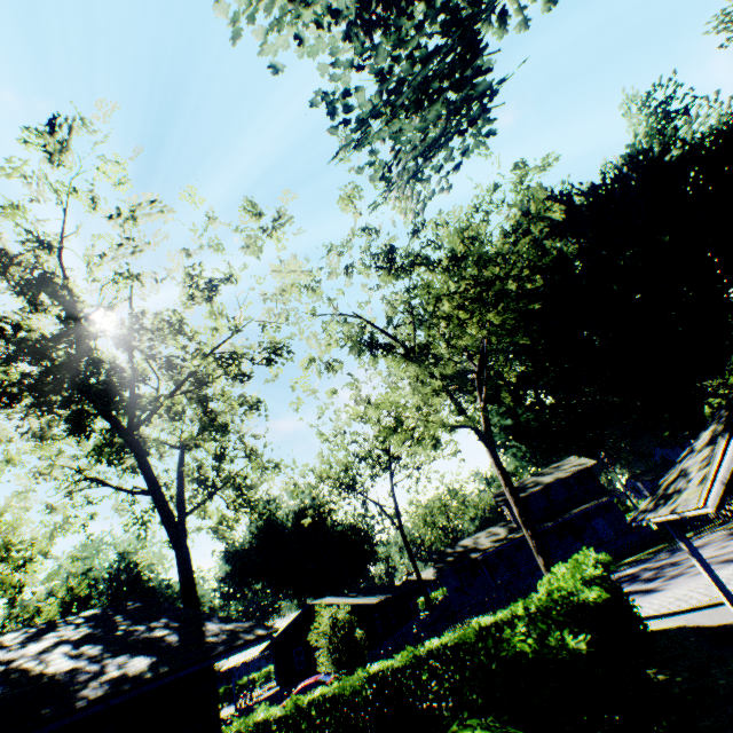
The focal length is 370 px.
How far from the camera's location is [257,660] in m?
79.2

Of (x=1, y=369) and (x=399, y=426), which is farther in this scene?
(x=399, y=426)

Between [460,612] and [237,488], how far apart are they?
36741 mm

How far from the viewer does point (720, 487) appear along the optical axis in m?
5.50

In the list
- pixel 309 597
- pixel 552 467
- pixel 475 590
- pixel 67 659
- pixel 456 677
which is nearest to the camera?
pixel 67 659

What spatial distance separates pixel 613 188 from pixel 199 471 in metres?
34.0

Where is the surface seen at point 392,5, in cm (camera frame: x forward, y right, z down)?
(686, 48, -676)

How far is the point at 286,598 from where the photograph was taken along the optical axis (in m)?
60.9

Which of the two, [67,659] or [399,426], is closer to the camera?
[67,659]

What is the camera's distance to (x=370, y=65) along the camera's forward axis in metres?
7.79

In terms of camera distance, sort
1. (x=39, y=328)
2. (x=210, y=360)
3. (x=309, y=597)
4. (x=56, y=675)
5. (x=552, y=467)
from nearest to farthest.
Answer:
(x=56, y=675)
(x=210, y=360)
(x=39, y=328)
(x=552, y=467)
(x=309, y=597)

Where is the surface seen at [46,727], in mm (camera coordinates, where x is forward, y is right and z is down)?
(4387, -3832, 4325)

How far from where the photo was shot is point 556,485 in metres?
40.9

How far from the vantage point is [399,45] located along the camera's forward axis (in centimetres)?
652

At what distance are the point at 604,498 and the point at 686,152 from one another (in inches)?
1134

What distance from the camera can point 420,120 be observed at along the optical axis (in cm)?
752

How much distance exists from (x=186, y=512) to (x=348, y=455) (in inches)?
1551

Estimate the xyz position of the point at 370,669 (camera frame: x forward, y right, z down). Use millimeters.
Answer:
(15117, 165, 12495)

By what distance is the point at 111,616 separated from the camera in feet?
29.7

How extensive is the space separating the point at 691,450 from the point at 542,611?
21.7 ft

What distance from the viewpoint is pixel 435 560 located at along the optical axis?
43.8 m

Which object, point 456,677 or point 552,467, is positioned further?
point 552,467

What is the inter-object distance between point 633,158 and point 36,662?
124 ft
